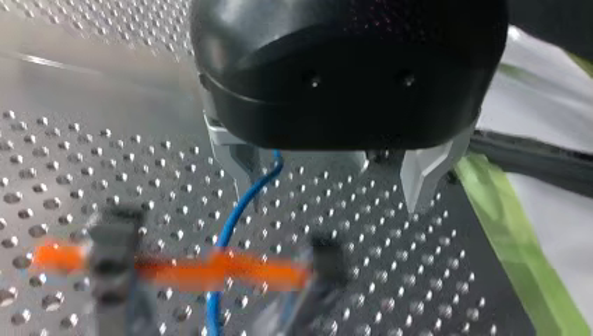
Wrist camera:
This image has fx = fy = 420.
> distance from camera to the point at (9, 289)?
About 20.0 centimetres from the camera.
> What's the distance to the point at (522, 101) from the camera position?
It's roughly 56.7 centimetres from the lens.
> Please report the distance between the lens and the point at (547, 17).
I'd estimate 83.7 centimetres.
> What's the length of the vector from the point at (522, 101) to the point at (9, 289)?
~58.8 centimetres
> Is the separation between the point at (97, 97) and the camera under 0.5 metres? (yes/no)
yes
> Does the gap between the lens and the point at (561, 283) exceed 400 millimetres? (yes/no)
no
